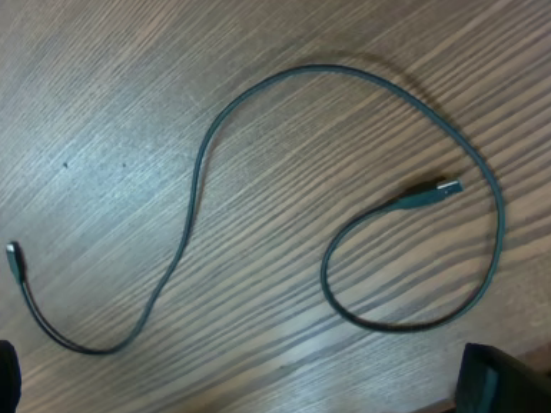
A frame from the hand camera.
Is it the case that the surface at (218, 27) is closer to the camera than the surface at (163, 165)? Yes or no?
Yes.

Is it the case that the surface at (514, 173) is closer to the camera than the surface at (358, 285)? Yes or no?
Yes.

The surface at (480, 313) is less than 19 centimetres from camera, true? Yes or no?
No.

